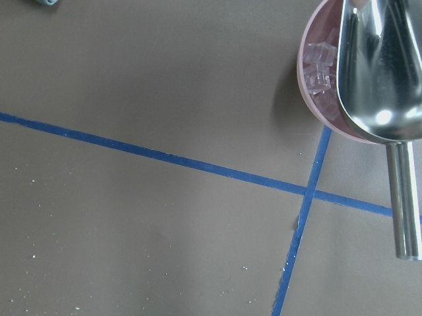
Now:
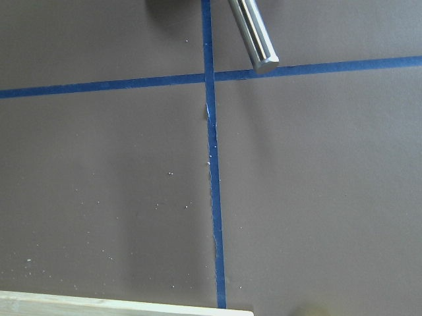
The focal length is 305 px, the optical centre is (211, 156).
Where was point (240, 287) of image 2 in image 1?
out of view
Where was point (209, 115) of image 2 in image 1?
[298, 226]
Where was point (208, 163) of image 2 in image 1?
[283, 269]
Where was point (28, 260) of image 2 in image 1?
[76, 308]
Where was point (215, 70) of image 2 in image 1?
[317, 188]
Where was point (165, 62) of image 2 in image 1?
[273, 166]
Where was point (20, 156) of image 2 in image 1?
[99, 207]
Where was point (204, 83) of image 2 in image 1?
[303, 197]
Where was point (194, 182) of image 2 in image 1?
[264, 282]
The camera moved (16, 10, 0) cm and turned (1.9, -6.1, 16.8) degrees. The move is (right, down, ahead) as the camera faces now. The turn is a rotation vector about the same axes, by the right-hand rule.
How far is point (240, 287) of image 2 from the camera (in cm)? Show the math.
Same point in image 1: out of view, so can't triangulate
Depth ≈ 34.3 cm
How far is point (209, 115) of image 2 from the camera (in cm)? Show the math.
Same point in image 1: (298, 226)
Lens distortion: small
Corrected for the turn = (298, 226) rotated by (-1.9, 6.1, -16.8) degrees = (354, 205)
Parallax in x = 354 - 209 = 145 px
Pixels from centre = 354 - 211 = 143 px
Depth = (focal length * move right - pixels from centre * move ahead) / parallax = (305 * 16 - 143 * 0) / 145 = (4880 - 0) / 145 = 4880 / 145 = 33.7 cm
